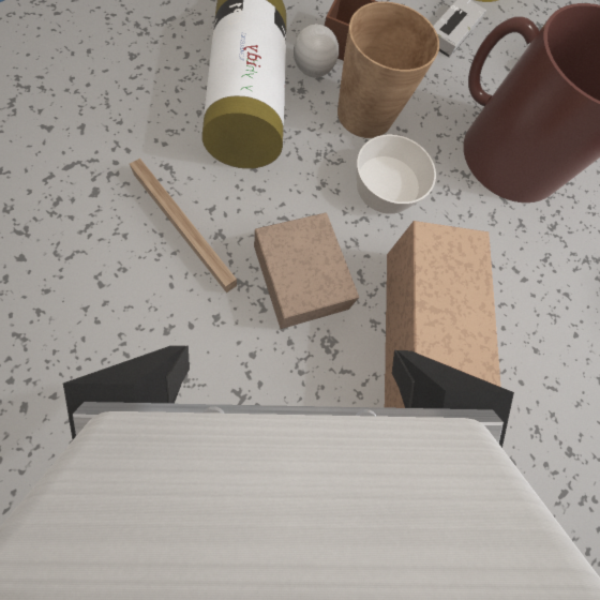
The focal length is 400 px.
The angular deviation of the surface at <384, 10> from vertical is 4°.
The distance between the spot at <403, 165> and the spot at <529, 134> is 94 millimetres.
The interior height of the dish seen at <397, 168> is 19 millimetres.
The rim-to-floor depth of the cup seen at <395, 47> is 75 millimetres.
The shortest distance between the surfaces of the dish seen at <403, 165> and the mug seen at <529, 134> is 51 millimetres.
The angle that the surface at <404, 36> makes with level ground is 85°.
